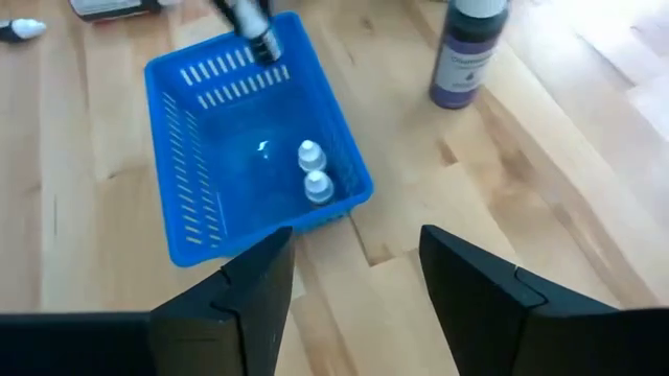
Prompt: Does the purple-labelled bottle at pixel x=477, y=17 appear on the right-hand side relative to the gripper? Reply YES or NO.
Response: YES

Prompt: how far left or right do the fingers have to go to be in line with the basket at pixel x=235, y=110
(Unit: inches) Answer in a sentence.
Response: The lateral move that lines the hand up with the basket at pixel x=235, y=110 is 3.6 in to the left.

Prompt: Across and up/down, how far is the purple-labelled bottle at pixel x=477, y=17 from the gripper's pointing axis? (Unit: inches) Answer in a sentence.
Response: To center the purple-labelled bottle at pixel x=477, y=17 on the tool axis, the gripper moves 2.7 in to the right and 3.0 in up.

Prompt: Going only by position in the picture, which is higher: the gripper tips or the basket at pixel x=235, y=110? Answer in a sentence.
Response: The basket at pixel x=235, y=110 is higher in the picture.

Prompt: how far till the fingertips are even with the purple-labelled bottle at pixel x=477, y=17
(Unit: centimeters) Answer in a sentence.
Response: Projected onto the approach axis, the distance from the fingertips to the purple-labelled bottle at pixel x=477, y=17 comes to 11.0 cm.

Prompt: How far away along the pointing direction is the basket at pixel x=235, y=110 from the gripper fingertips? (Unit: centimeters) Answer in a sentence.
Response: Moving straight along its axis, the tool tip reaches the level of the basket at pixel x=235, y=110 after 18.6 cm.

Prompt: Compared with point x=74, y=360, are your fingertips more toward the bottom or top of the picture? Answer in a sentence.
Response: The fingertips are closer to the top edge than point x=74, y=360.

